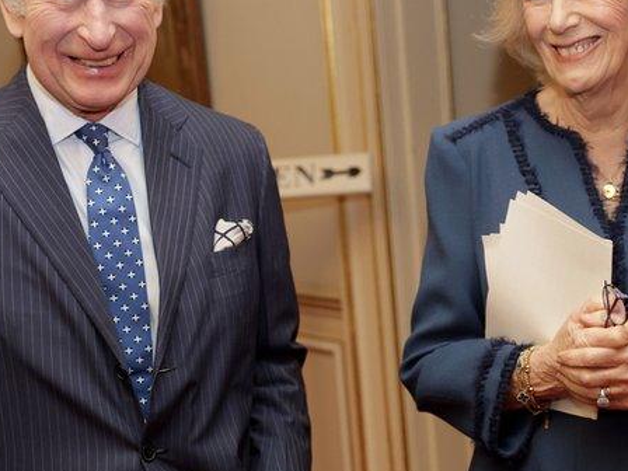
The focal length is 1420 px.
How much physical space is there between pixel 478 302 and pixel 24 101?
682 mm

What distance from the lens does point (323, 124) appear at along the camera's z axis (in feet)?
12.3

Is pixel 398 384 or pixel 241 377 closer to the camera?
pixel 241 377

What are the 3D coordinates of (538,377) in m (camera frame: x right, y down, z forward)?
(0.29, 0.18, 1.86)

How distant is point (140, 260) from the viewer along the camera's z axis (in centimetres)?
178

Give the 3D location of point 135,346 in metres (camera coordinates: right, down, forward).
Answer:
(-0.22, 0.14, 1.76)

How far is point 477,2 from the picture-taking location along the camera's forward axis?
10.9 feet

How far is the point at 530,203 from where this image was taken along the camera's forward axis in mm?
1887

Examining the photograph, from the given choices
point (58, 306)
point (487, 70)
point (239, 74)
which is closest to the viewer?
point (58, 306)

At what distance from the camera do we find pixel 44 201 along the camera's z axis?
175 centimetres

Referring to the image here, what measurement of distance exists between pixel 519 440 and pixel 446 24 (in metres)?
1.66

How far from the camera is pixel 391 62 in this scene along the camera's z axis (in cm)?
344

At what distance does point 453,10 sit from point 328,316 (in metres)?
0.93

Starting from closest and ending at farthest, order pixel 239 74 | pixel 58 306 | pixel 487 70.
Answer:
pixel 58 306
pixel 487 70
pixel 239 74

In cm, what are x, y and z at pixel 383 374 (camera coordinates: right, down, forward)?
(18, 36, 369)

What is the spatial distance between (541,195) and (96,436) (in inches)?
27.0

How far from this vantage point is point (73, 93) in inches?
69.8

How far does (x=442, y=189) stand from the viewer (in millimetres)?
2004

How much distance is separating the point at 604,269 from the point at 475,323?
0.76 feet

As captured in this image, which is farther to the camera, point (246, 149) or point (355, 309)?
point (355, 309)

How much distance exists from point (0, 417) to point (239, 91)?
2.44 metres

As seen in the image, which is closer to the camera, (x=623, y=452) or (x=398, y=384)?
(x=623, y=452)

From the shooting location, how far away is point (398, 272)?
358 centimetres
